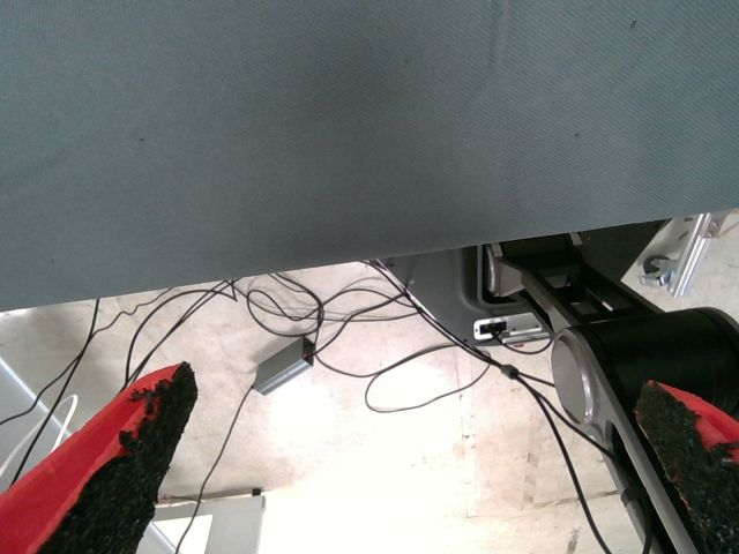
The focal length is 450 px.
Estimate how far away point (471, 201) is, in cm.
18.2
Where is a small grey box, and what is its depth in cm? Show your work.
Position in the image: (293, 358)
Opposite edges: (253, 384), (313, 347)
Size in the image = sqrt((313 - 253)^2 + (384 - 347)^2) = 70 px
True size ≈ 22.4 cm
Distance from the camera = focal length * true size / size in the image = 450 * 22.4 / 70 = 144.0 cm
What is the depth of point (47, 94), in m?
0.15
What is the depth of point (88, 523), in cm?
6.2
